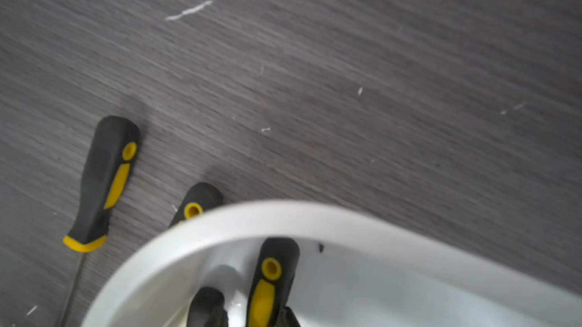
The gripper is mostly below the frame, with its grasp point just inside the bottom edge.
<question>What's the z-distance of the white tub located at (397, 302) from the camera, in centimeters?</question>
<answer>10.3 centimetres</answer>
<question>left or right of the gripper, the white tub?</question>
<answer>right</answer>
